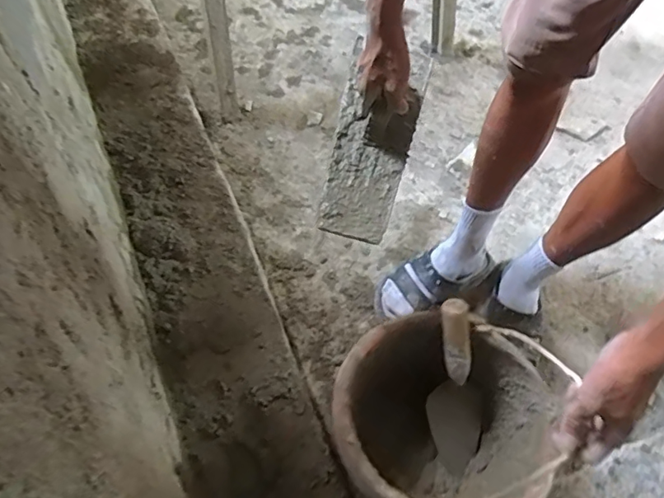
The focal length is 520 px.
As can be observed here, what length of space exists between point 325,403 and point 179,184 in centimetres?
47.1

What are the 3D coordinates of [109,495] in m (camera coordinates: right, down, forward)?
(-0.169, 0.187, 0.414)

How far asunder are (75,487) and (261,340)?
0.463 m

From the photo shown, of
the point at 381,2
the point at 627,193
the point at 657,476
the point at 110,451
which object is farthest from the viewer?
the point at 657,476

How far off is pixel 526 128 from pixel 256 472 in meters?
0.616

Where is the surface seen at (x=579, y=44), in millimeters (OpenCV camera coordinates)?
(290, -239, 582)

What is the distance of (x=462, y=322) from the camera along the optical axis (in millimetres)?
703

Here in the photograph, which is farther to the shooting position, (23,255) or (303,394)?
(303,394)

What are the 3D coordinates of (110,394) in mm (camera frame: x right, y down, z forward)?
(-212, 139, 518)

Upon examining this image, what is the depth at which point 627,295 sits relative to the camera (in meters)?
0.984

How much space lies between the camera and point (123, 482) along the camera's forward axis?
1.501 feet

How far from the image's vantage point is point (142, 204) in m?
0.927

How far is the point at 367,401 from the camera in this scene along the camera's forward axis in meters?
0.934

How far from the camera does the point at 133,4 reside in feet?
3.904

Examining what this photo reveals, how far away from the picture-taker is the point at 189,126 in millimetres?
1024

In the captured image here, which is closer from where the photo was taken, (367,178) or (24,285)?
(24,285)

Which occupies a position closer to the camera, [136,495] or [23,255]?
[23,255]

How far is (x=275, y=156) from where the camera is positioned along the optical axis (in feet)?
3.730

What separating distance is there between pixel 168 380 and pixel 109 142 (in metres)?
0.486

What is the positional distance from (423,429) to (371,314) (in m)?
0.218

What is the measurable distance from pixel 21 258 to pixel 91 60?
87.2 cm

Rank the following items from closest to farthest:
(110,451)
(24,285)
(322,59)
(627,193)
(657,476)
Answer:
(24,285) < (110,451) < (627,193) < (657,476) < (322,59)

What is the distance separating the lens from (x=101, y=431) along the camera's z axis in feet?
1.472
